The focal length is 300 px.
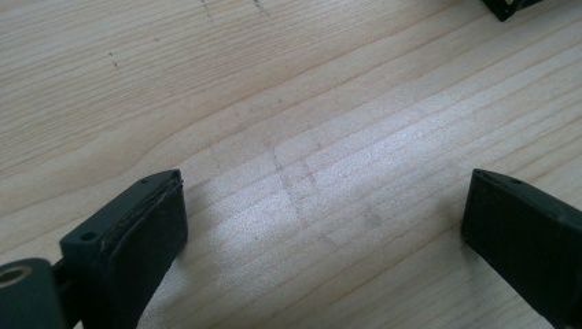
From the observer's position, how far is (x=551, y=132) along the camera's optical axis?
0.109m

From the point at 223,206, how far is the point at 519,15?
0.144 metres

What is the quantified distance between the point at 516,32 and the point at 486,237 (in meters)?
0.095

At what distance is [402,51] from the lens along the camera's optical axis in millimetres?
120

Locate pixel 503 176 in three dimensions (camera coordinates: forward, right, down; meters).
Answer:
(0.079, 0.056, 0.003)

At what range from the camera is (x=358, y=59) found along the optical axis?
120 millimetres

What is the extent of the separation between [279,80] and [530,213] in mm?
89

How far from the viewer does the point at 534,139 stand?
0.356 ft

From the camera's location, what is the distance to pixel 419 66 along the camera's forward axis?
4.65 inches

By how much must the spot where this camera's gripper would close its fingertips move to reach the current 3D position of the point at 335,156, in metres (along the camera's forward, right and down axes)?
(-0.005, 0.006, -0.010)

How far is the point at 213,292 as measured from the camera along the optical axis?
9.6 centimetres

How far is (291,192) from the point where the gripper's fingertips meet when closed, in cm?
1.3

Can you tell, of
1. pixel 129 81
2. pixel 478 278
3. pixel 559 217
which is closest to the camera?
pixel 559 217

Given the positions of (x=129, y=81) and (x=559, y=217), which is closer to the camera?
(x=559, y=217)

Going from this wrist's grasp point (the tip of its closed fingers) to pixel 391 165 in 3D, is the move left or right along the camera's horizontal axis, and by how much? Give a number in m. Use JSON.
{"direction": "right", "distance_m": 0.027}

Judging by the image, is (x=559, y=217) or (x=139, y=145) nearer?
(x=559, y=217)

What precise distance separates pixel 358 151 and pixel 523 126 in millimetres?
63

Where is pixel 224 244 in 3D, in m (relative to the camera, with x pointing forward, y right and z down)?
(0.100, -0.022, 0.027)

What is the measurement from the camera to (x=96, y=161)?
0.109 m

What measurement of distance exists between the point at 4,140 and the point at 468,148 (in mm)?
173

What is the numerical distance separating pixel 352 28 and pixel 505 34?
0.207ft

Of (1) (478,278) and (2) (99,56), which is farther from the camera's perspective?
(2) (99,56)

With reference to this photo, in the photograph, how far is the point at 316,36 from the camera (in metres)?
0.123

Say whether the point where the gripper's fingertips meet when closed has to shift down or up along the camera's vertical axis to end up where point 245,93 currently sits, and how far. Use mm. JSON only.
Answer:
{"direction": "up", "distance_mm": 35}

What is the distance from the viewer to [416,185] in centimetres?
10.4

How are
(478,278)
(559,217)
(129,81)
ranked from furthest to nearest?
(129,81), (478,278), (559,217)

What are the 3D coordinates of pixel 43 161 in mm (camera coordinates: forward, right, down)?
(109, -92, -1)
